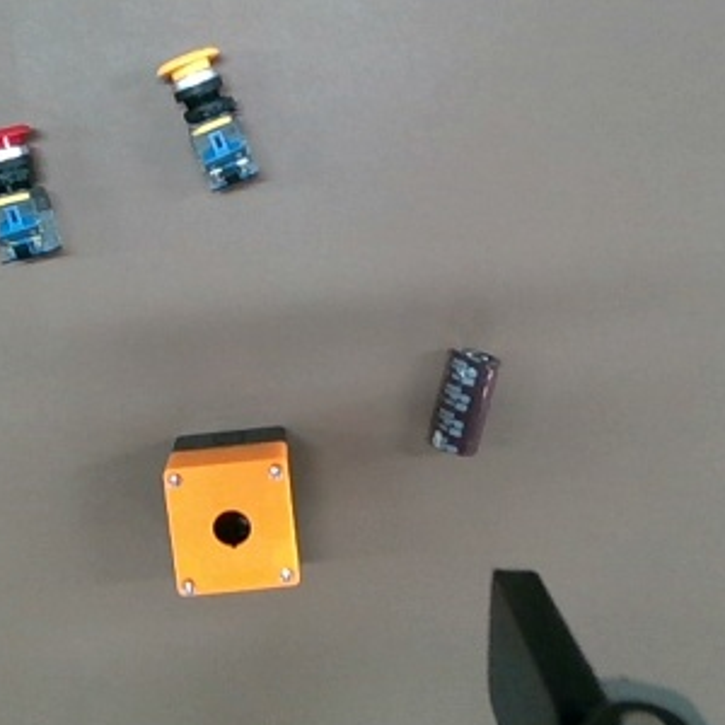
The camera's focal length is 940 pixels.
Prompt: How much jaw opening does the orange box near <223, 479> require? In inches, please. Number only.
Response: 2.8

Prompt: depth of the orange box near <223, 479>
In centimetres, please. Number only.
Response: 53.8

